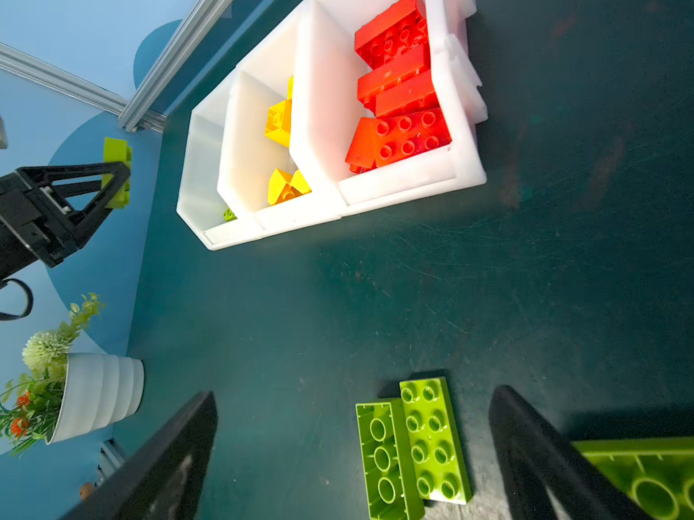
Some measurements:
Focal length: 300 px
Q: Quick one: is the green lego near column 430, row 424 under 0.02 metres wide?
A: Nope
